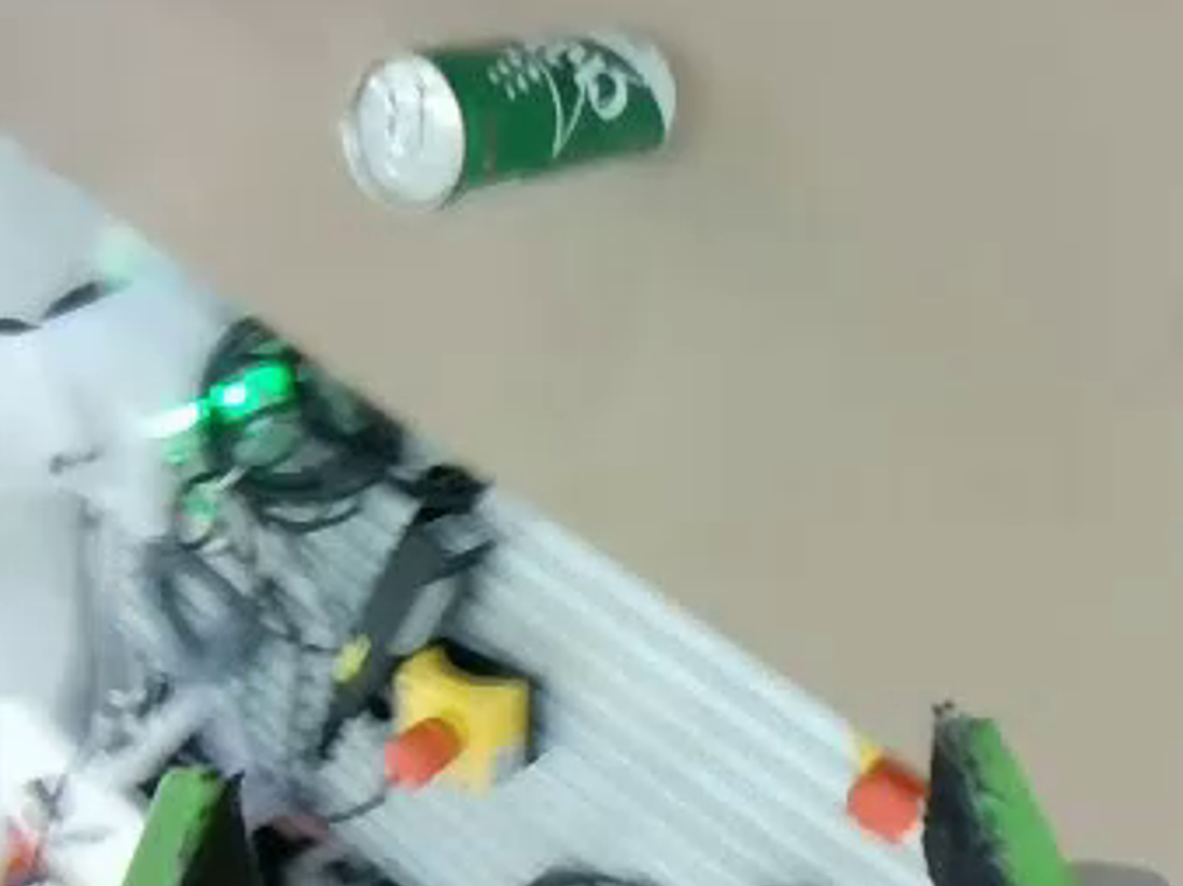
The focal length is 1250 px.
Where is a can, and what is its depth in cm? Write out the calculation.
Pixel: (449, 120)
Edge pixels: (490, 45), (525, 177)
Size in pixels = √((525 - 490)² + (177 - 45)²) = 137 px
Actual size ≈ 4.7 cm
Depth = focal length · actual size / size in pixels = 1250 · 4.7 / 137 = 42.9 cm
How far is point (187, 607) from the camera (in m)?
1.018
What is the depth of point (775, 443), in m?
0.517
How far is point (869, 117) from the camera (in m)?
0.452
